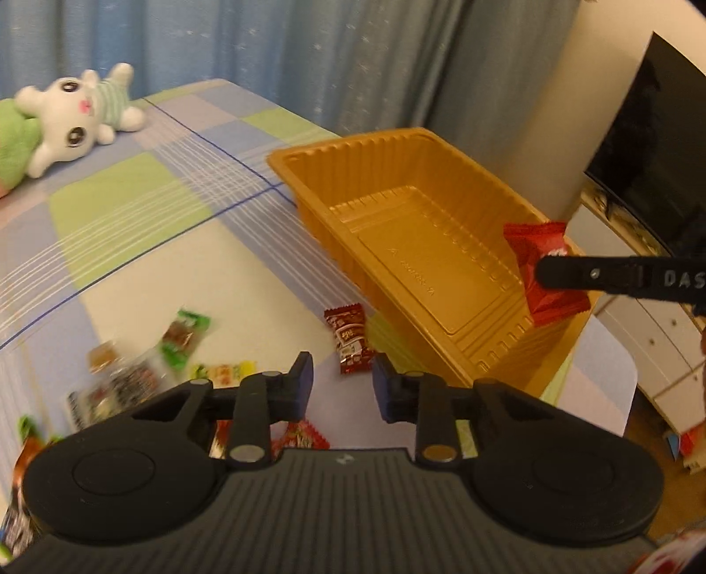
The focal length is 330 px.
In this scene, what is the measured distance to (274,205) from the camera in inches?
12.52

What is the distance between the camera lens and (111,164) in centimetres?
32.0

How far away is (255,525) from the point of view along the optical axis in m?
0.04

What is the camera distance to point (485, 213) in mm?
326

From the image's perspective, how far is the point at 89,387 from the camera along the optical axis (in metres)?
0.15

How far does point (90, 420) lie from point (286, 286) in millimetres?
178

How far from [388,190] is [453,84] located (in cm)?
95.4

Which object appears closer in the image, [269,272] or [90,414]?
[90,414]

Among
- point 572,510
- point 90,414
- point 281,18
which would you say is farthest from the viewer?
point 281,18

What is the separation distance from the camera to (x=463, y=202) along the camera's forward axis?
1.126ft

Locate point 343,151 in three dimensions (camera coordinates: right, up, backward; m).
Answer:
(-0.001, 0.124, -0.301)

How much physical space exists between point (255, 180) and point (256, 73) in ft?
1.98

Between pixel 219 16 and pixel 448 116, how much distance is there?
2.938 feet

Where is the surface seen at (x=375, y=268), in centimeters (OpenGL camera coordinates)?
(1.9, 0.7, -19.9)

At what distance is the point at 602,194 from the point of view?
40.39 inches

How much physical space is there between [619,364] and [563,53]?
1.31 metres

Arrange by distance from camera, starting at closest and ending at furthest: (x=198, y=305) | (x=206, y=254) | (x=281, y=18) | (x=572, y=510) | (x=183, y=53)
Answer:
(x=572, y=510) < (x=198, y=305) < (x=206, y=254) < (x=183, y=53) < (x=281, y=18)

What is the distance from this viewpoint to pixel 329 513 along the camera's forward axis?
0.04m

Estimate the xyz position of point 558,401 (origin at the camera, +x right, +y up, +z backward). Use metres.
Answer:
(0.186, -0.106, -0.229)

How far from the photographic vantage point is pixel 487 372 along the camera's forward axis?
0.24 metres

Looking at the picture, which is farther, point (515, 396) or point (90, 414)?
point (90, 414)

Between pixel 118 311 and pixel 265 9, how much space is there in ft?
2.56

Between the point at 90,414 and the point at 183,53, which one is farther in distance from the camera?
the point at 183,53
